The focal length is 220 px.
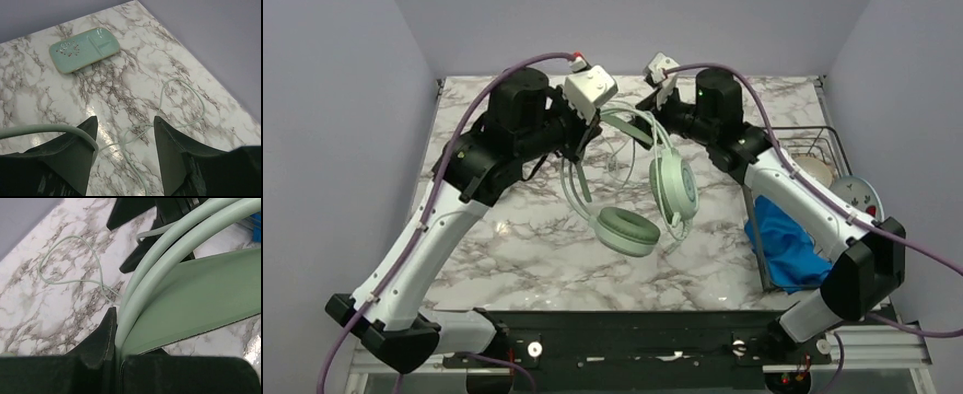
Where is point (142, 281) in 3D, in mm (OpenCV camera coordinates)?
(5, -6, 89)

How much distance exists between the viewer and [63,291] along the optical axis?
1.888 feet

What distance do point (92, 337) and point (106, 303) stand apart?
0.452m

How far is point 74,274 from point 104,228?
153 millimetres

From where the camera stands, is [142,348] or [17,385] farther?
[142,348]

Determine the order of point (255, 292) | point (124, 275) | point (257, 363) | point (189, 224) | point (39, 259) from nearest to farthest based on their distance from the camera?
point (255, 292) < point (189, 224) < point (257, 363) < point (124, 275) < point (39, 259)

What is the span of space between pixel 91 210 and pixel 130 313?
609 millimetres

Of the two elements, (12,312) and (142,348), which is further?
(12,312)

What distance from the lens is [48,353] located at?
537 millimetres

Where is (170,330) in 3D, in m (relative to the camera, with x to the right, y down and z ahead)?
(0.014, 0.012, 0.079)

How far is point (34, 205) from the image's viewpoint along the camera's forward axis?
61.4cm

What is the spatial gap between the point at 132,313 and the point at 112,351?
1.7 cm

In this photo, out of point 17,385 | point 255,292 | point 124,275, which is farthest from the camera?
point 124,275

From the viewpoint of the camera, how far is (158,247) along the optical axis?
0.101 meters

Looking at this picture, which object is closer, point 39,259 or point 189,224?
point 189,224

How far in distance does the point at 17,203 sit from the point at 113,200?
25.8 cm

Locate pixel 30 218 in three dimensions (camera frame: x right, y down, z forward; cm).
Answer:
(-28.9, -22.4, 63.3)

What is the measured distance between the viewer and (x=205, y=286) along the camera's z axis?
0.087m

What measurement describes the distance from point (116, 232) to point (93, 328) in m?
0.262

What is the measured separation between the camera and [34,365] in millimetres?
34

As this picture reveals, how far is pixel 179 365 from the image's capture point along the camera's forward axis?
0.035 metres

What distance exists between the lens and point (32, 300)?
0.584 metres

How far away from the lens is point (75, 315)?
0.551m
